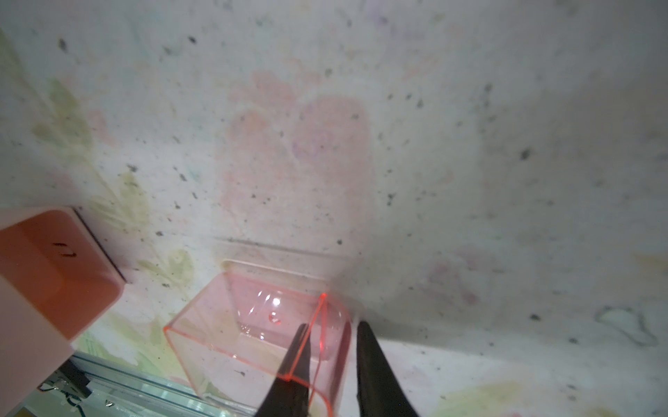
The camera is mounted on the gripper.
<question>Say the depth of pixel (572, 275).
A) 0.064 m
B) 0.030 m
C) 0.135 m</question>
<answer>A)</answer>
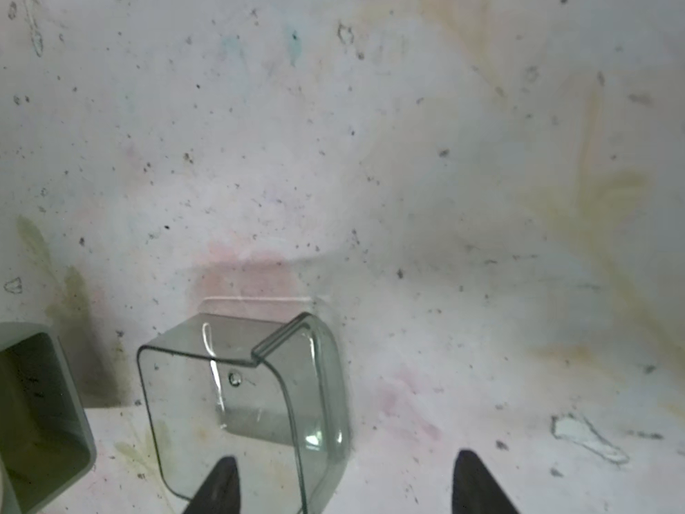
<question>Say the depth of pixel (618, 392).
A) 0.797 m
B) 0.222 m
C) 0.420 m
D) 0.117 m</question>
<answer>D)</answer>
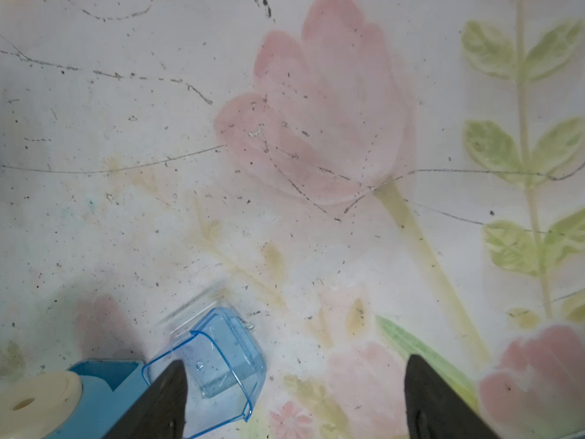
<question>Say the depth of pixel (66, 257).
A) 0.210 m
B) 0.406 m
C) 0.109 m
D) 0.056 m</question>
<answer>A)</answer>
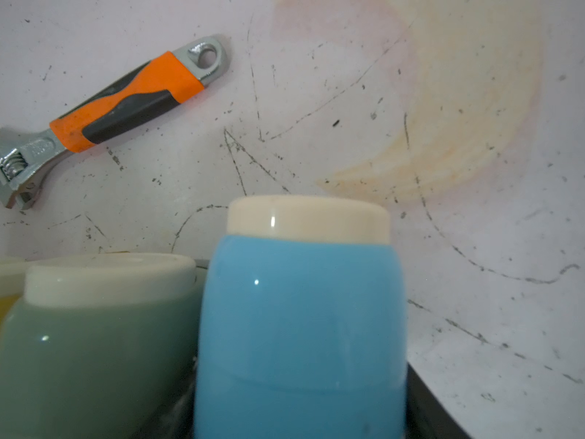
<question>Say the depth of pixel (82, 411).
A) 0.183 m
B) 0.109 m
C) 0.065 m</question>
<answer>C)</answer>
